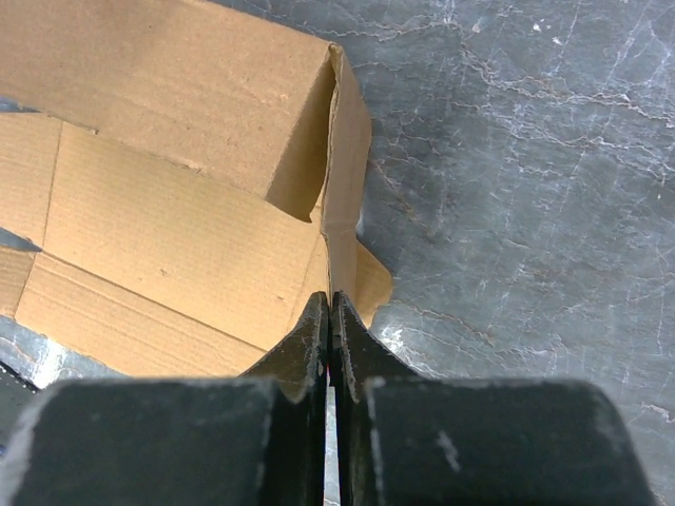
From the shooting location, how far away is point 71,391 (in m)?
0.034

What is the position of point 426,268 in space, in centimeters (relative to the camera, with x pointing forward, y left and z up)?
(21.1, -4.7, -0.7)

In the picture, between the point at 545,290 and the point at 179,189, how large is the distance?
0.198 metres

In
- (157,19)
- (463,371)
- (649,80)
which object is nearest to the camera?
(157,19)

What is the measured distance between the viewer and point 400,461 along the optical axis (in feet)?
0.100

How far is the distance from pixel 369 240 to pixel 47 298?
20.5cm

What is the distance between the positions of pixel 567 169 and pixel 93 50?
19.3 cm

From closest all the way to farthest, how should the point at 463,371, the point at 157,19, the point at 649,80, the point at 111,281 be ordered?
1. the point at 157,19
2. the point at 649,80
3. the point at 463,371
4. the point at 111,281

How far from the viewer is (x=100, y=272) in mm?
247

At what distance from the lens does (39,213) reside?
247mm

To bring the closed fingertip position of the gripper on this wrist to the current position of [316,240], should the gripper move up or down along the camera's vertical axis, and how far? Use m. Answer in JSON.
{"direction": "up", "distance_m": 0.025}

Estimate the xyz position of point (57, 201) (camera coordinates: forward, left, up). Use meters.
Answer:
(0.244, 0.166, 0.031)

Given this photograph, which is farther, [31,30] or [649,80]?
[649,80]

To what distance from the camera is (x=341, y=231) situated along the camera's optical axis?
0.508 ft

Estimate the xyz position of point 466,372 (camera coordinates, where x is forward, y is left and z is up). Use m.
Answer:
(0.217, -0.069, -0.063)

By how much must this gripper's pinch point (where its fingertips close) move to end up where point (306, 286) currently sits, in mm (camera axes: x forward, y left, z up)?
(73, 13, 1)

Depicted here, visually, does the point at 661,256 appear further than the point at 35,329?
No

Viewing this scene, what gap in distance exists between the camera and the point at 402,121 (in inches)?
7.91

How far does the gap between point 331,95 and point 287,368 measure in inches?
3.27

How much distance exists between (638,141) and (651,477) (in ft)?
0.543

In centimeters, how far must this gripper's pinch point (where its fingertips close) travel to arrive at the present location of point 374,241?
7.3

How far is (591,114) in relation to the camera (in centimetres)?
18.2

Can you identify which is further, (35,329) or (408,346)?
(35,329)

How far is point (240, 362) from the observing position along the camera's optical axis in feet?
0.783

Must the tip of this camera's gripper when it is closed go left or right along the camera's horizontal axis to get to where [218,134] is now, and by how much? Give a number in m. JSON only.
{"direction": "left", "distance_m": 0.031}

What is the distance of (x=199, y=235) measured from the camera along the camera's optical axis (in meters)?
0.230

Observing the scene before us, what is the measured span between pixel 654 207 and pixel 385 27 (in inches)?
5.83
